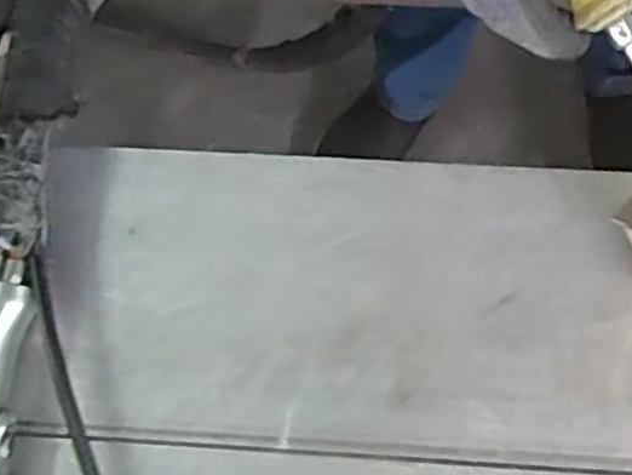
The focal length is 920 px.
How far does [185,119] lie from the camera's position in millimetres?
1161

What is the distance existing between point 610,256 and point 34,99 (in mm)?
297

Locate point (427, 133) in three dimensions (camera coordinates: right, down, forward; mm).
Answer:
(136, -125, 1107)

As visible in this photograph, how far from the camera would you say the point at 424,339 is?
0.45 meters

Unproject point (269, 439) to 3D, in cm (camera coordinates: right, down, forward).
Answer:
(-2.2, 9.8, 44.8)

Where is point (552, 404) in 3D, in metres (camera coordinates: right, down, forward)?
(0.116, 0.081, 0.444)

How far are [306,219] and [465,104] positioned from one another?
2.180 feet

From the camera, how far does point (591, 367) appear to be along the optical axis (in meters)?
0.45

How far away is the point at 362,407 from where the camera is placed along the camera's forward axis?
449 mm

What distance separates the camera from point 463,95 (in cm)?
110.2

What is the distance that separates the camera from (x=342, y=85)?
3.728 ft

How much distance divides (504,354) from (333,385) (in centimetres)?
8.6

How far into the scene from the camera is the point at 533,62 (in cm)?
114.8

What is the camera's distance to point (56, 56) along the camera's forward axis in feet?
1.54

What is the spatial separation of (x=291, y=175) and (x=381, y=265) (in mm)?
69

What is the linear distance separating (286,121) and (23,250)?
2.680ft

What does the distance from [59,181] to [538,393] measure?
26.5cm

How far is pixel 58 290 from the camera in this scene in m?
0.47
